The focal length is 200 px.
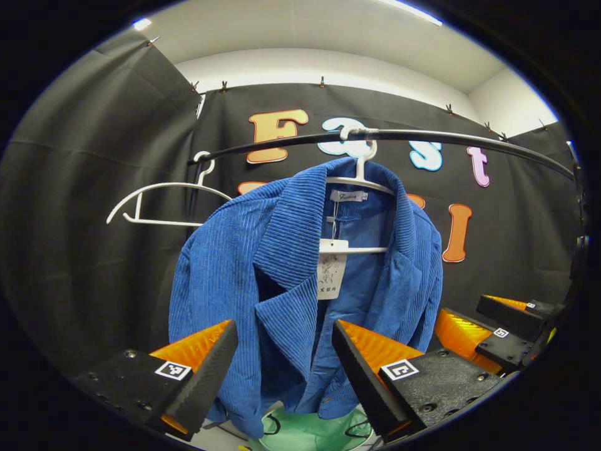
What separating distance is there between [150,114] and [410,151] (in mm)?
1130

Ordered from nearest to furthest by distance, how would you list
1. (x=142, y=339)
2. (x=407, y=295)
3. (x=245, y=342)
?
(x=245, y=342) → (x=407, y=295) → (x=142, y=339)

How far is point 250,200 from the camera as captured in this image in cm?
20.3

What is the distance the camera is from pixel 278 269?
18.7 cm

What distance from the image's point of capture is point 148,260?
63.1 cm

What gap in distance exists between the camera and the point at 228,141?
2.727 feet

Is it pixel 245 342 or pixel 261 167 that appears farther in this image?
pixel 261 167

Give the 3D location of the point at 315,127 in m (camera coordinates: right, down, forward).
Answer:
(0.071, -0.490, 0.785)

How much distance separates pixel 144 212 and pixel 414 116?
1.313 metres

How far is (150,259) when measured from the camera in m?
0.641

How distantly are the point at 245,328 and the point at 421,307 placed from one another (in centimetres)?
28.0

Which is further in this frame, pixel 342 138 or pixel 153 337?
pixel 153 337

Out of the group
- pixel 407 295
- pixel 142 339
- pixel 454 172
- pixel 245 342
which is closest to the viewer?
pixel 245 342

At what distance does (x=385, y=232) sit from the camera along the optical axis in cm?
26.9

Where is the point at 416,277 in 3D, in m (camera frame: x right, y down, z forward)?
(0.167, 0.083, 0.245)

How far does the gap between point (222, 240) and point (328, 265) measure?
141 millimetres

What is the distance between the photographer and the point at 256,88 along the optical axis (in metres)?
0.841

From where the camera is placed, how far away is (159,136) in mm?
631

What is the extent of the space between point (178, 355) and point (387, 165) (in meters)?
0.866

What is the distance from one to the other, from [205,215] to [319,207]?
794 mm

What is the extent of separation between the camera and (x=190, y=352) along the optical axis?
0.081m

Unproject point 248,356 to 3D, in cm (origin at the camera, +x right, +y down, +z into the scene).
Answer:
(-5.7, 17.1, 17.8)

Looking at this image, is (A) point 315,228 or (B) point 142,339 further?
(B) point 142,339
